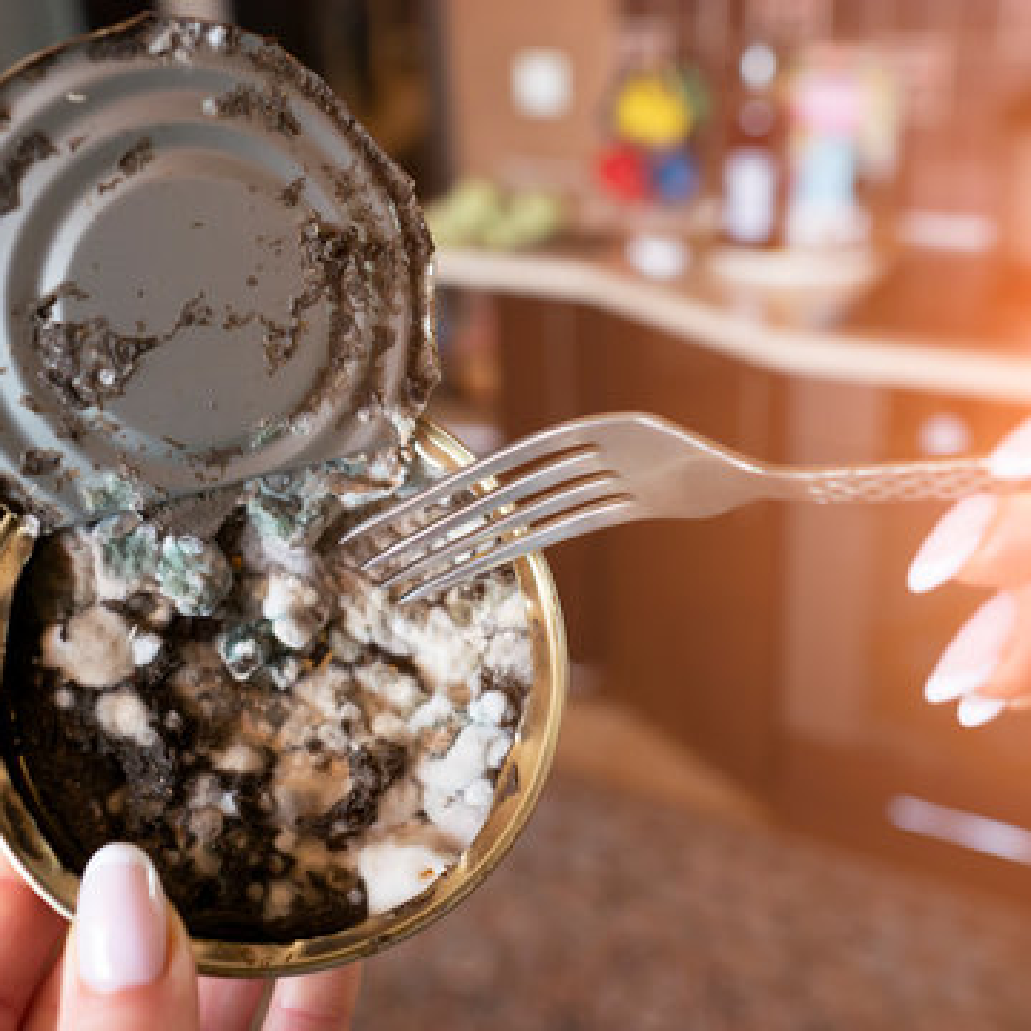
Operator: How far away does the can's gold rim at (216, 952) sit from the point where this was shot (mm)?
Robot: About 284 mm.
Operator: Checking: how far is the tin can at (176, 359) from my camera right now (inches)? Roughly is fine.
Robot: I'd say 11 in.
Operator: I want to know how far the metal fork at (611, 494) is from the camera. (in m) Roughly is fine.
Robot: It's roughly 0.28 m from the lens.
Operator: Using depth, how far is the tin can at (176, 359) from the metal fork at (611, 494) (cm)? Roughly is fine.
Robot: Close to 7 cm.
